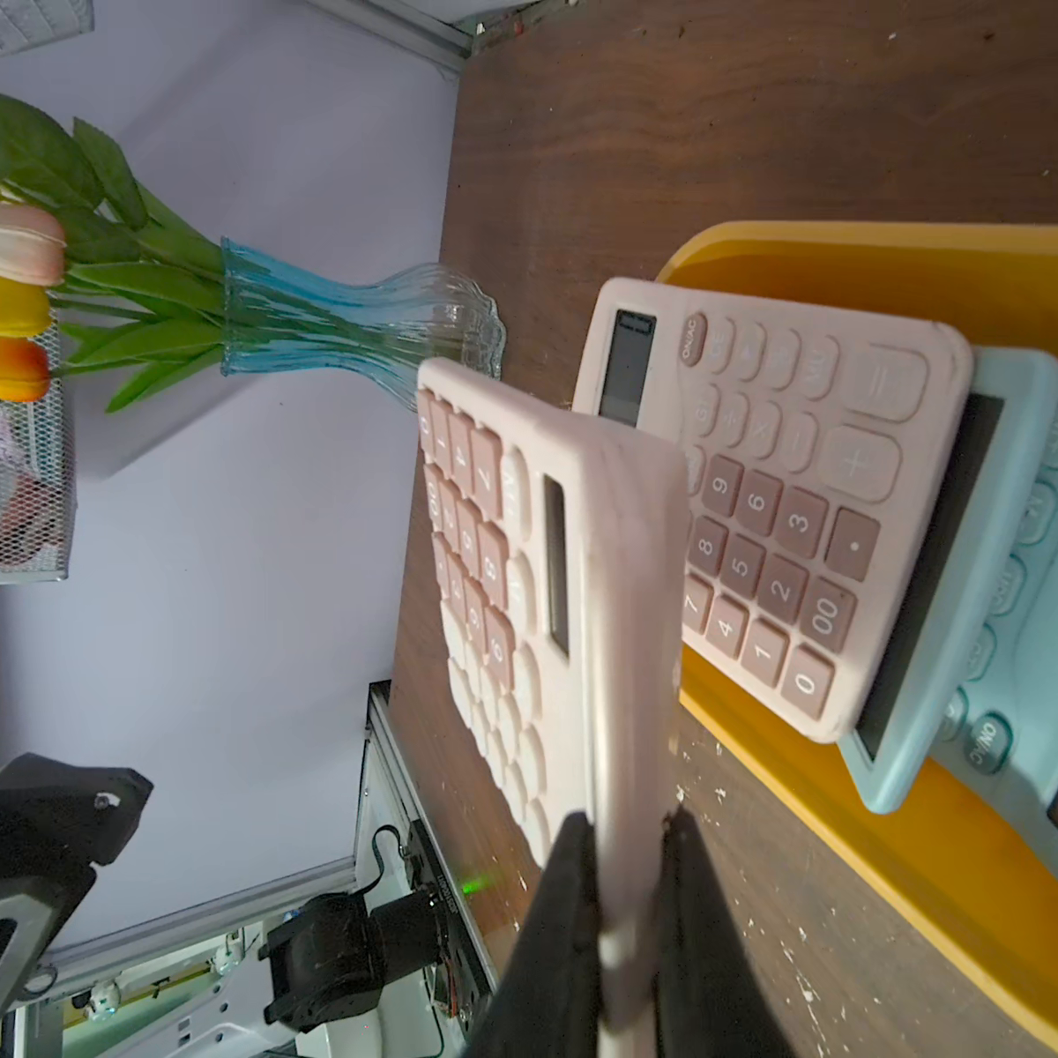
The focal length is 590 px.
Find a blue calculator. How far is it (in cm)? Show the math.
Location: (959, 570)
Edges: (873, 809), (1033, 350)
Span in pixels = √((1033 − 873)² + (809 − 350)²) = 486 px
True span ≈ 11.3 cm
Distance from the camera = focal length × true span / span in pixels = 590 × 11.3 / 486 = 13.7 cm
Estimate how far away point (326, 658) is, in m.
0.770
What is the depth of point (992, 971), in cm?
13.9
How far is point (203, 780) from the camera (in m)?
0.755
